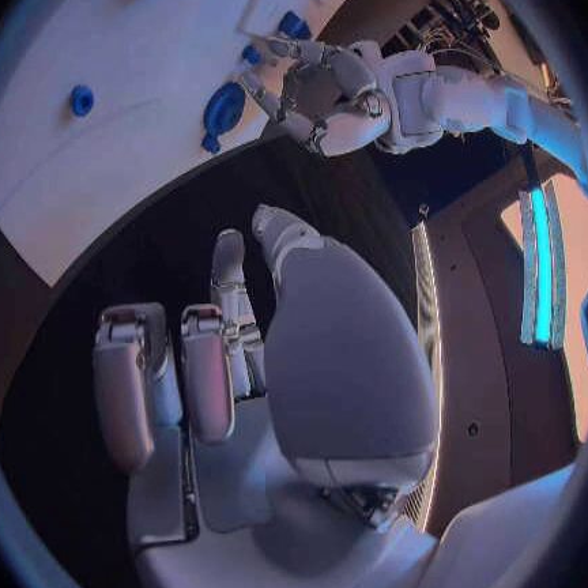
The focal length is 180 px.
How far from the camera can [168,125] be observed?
0.122m

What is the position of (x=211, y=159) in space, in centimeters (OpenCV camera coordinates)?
(-13.1, -17.4, 24.8)

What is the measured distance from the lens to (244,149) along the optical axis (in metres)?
0.330

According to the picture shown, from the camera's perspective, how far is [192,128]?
15.5 centimetres

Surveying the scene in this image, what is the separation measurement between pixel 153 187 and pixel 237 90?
136mm

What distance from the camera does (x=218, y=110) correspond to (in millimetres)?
156

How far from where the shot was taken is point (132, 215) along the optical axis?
161 millimetres

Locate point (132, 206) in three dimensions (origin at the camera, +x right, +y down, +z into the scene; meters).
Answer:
(-0.183, -0.080, 0.150)

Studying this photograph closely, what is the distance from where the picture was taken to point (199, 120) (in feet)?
0.508

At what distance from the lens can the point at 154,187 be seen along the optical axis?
0.167 m

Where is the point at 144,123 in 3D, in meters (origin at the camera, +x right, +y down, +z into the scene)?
(-0.123, -0.114, 0.095)

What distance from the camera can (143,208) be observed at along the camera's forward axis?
173mm

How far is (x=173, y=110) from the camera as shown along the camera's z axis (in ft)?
0.373
